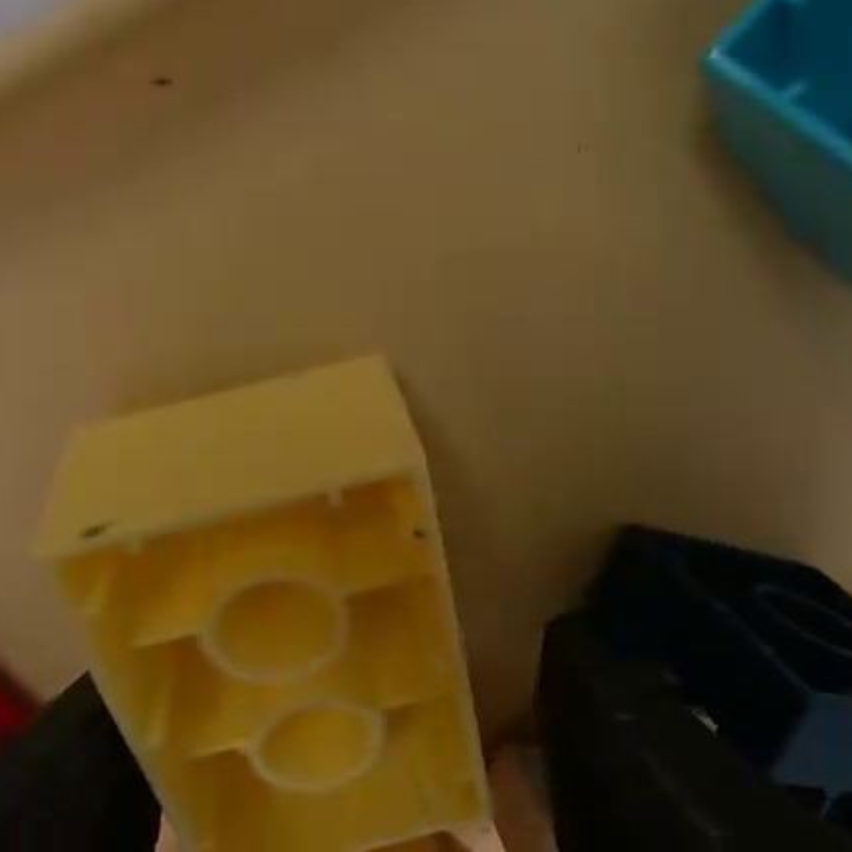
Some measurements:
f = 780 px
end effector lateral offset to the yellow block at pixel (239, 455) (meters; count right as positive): -0.011
